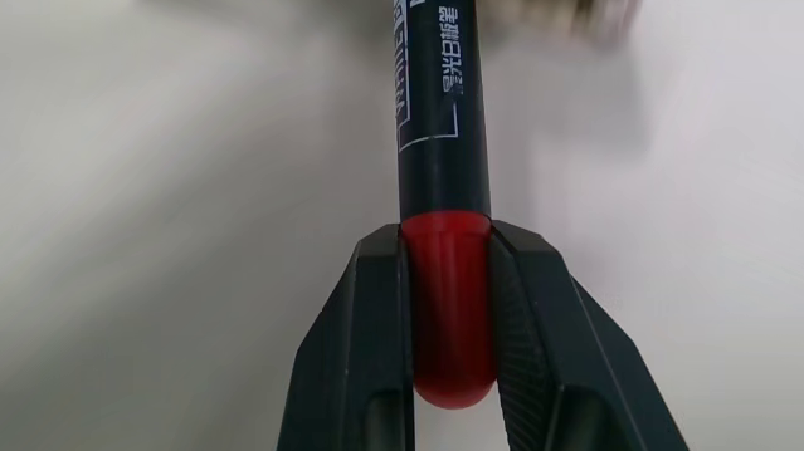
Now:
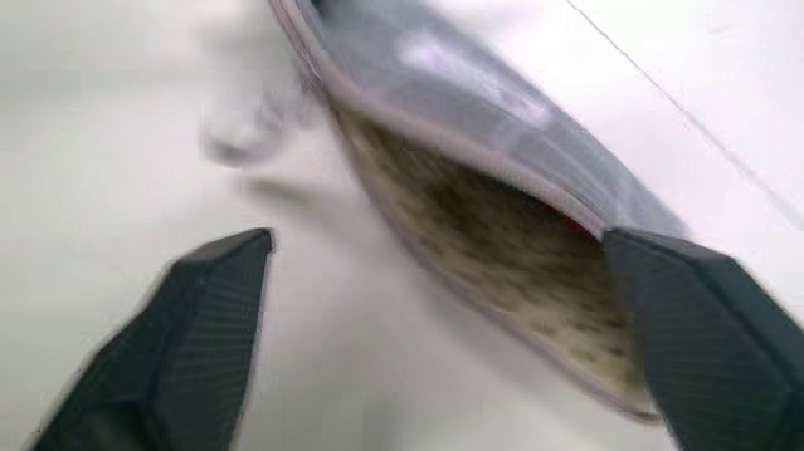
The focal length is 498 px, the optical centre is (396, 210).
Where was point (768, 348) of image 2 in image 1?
on the gripper
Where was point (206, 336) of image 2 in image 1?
on the gripper
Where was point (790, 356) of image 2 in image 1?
on the gripper
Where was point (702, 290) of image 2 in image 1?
on the gripper
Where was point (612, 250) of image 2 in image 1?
on the gripper
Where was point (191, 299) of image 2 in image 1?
on the gripper
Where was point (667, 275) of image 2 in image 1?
on the gripper
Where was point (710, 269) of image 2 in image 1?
on the gripper
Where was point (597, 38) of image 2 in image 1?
out of view
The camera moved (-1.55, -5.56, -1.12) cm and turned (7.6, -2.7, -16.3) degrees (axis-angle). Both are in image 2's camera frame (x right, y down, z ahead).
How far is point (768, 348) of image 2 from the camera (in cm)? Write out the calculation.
Match in image 1: it moves with the camera, so can't triangulate
Depth ≈ 6.0 cm
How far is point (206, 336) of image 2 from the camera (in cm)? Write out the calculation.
Match in image 1: it moves with the camera, so can't triangulate
Depth ≈ 6.9 cm
